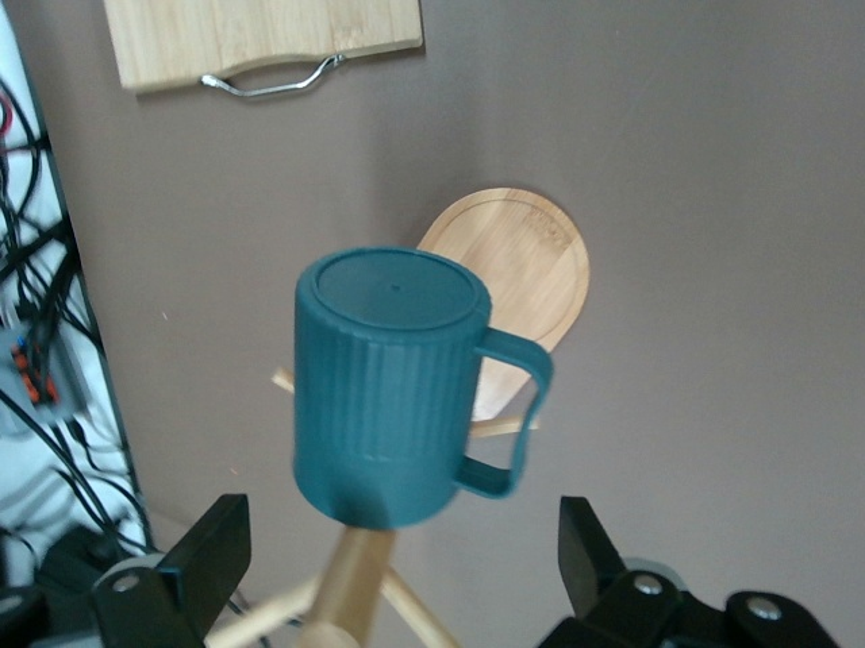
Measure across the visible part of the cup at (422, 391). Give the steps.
True size ≈ 11.5 cm
Opposite edges: (422, 520), (424, 253)
Apparent size = sqrt((424 - 422)^2 + (520 - 253)^2) = 267 px
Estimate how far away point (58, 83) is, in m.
0.427
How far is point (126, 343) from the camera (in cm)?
46.9
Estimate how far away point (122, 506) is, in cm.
50.6
